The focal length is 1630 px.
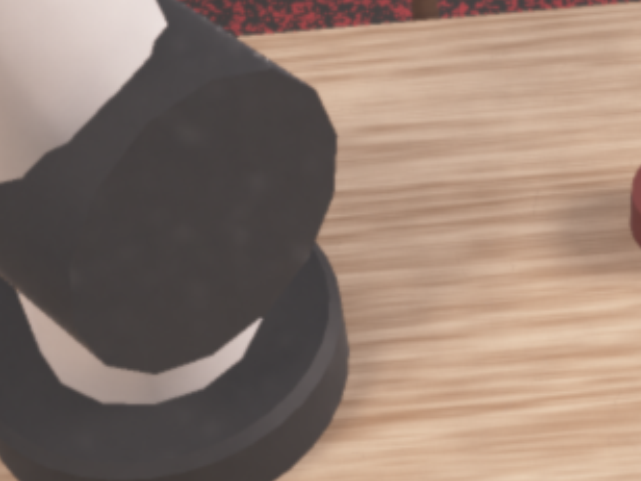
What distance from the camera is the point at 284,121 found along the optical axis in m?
0.502

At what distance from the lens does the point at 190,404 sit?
1.862 ft

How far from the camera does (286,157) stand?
0.512m

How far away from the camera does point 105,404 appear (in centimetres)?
57.2

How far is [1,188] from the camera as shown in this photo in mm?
486

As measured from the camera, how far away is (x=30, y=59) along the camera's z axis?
17.53 inches

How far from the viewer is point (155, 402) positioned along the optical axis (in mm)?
569
